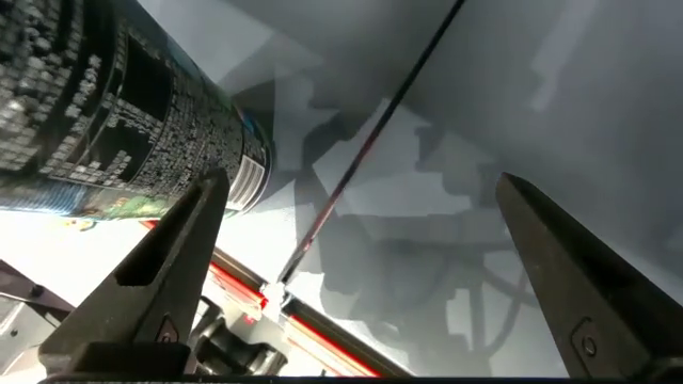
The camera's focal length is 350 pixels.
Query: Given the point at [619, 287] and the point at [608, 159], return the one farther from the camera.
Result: The point at [608, 159]
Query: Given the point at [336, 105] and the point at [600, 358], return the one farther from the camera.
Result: The point at [336, 105]
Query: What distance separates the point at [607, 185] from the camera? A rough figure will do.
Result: 19 cm
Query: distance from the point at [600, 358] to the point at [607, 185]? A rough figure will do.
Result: 15 cm
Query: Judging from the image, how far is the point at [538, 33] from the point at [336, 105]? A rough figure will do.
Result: 13 cm
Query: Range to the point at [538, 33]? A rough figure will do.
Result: 20 cm
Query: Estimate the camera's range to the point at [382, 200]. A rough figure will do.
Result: 19 cm
